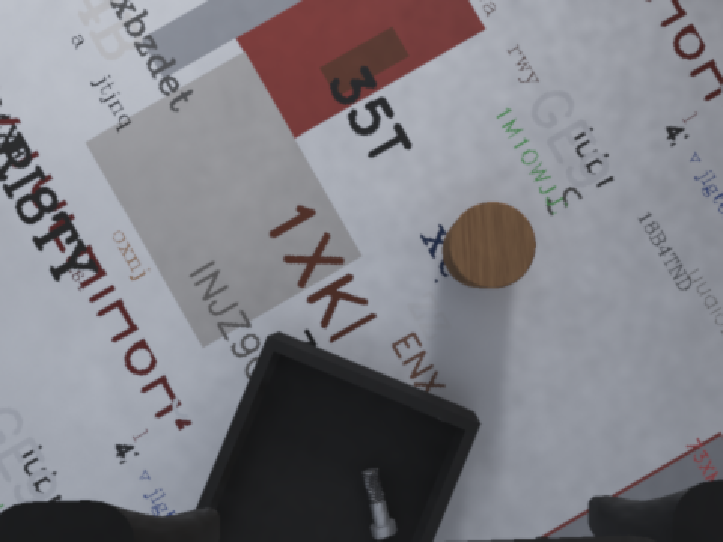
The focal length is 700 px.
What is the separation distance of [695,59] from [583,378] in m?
0.173

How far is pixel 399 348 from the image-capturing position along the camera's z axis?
35.3 centimetres

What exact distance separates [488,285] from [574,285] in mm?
75

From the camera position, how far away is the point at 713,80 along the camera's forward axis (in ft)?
1.133

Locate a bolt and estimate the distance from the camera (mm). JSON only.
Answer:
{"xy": [378, 506], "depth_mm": 339}

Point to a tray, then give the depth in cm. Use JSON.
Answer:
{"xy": [327, 447], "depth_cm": 35.1}

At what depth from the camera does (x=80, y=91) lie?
36.6 cm

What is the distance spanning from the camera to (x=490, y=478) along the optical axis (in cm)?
34.9

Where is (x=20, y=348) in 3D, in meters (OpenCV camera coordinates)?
(-0.172, 0.039, 0.365)

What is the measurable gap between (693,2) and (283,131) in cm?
22.0

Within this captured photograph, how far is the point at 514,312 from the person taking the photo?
1.147 ft

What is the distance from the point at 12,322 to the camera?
0.366 meters

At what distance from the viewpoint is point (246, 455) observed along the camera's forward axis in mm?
354

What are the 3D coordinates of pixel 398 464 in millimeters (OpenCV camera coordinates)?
(19, 97, 349)

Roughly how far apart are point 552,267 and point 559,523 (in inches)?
5.09

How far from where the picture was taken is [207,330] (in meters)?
0.359

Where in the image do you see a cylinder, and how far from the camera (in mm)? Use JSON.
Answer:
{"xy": [490, 246], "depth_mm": 295}
